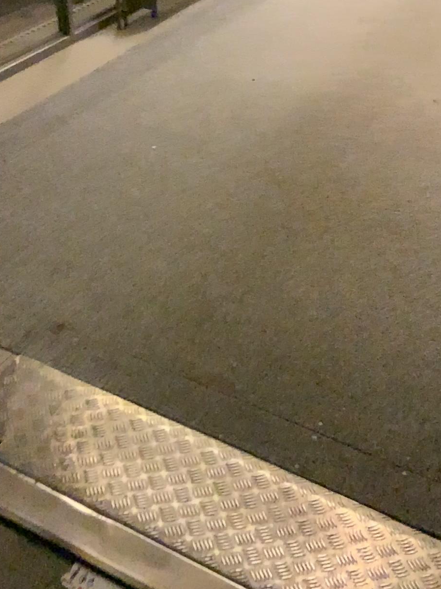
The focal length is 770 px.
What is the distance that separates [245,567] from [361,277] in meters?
1.02

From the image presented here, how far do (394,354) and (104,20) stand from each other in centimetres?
259

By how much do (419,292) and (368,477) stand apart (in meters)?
0.69

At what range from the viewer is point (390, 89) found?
3250 mm

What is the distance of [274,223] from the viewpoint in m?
2.43

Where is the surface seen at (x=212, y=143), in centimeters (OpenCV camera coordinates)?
(-3, -56, 283)

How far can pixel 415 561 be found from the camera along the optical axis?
4.94 ft

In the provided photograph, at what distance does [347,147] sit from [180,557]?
181cm

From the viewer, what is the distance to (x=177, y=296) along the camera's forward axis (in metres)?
2.14

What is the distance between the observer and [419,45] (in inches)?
144

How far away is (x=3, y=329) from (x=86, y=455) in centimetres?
52

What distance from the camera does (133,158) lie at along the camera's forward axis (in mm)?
2733

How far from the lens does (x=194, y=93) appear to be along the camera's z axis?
3187 millimetres

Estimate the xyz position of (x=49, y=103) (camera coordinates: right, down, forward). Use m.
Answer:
(-0.69, -0.77, 3.06)

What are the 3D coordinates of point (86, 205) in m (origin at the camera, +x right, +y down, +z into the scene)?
(-0.44, -0.29, 2.48)

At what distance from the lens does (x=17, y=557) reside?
1.43 m

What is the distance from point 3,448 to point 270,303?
83cm

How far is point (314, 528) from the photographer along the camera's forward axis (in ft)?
5.08
